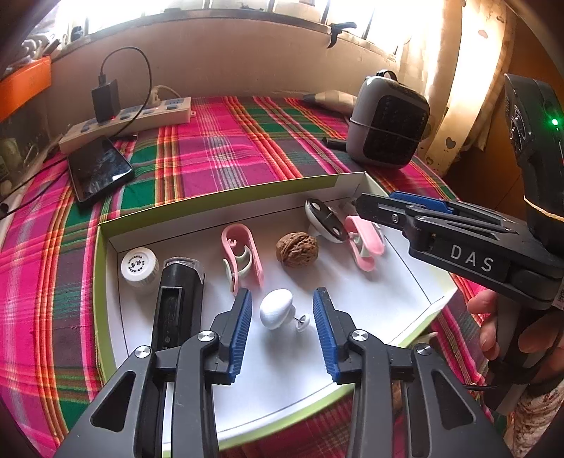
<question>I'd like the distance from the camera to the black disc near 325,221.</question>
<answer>16.6 cm</answer>
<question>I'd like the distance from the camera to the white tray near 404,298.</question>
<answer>16.1 cm</answer>
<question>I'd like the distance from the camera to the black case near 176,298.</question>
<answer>10.8 cm</answer>
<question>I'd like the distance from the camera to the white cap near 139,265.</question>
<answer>11.7 cm</answer>
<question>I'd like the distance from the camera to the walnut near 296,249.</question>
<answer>14.4 cm</answer>
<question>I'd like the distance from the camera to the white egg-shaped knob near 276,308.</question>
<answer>11.6 cm</answer>
